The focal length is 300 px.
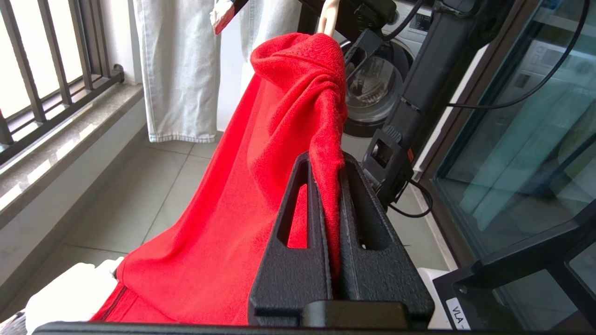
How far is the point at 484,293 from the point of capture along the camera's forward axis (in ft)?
0.958

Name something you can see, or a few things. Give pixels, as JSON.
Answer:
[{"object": "washing machine", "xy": [377, 88]}, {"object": "glass door", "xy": [536, 139]}]

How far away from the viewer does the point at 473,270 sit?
0.294m
